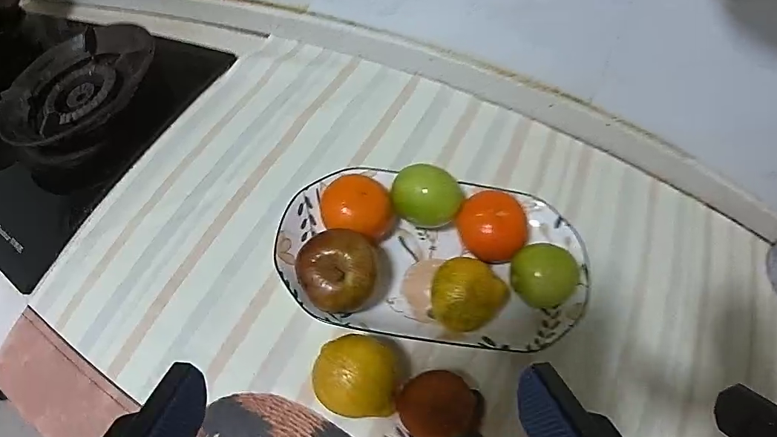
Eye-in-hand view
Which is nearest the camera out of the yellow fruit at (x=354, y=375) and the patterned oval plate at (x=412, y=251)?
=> yellow fruit
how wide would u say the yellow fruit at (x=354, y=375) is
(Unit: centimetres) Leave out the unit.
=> 5.9
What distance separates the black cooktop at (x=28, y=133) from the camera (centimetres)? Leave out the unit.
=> 46.5
